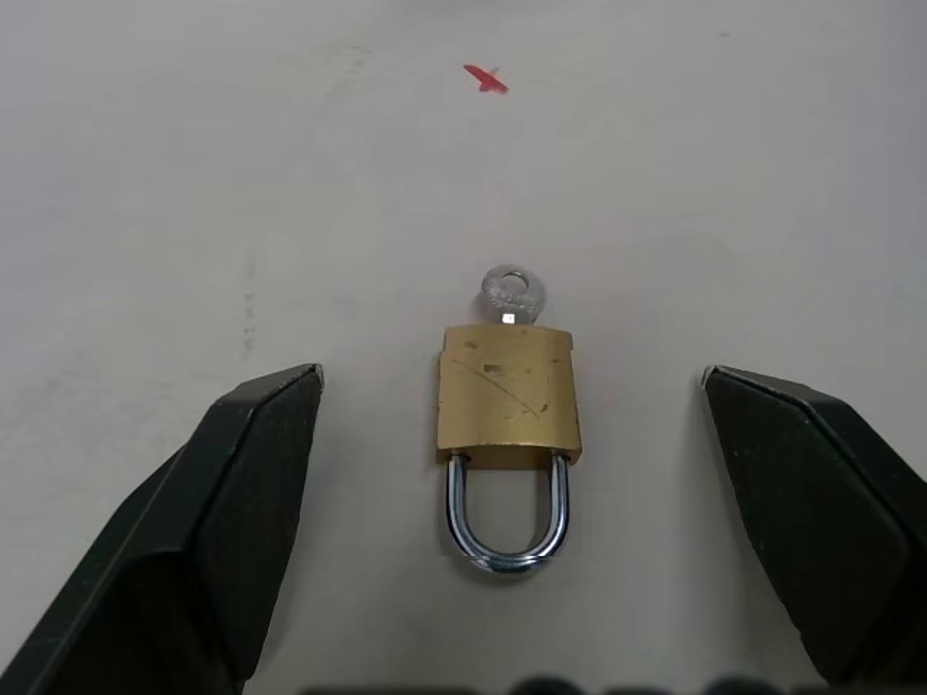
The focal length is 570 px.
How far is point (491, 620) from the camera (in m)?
0.084
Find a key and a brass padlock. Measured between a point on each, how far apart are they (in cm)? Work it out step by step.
Key: pixel (512, 291), depth ~ 11.1 cm
Brass padlock: pixel (509, 397), depth ~ 9.4 cm
Gap in the image plane ~ 1.9 cm
Depth gap = 11.1 - 9.4 = 1.7 cm
Total distance = sqrt(gap in the image plane**2 + depth gap**2) = sqrt(1.9**2 + 1.7**2) = 2.5 cm
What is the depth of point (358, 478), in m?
0.095
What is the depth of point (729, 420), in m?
0.086
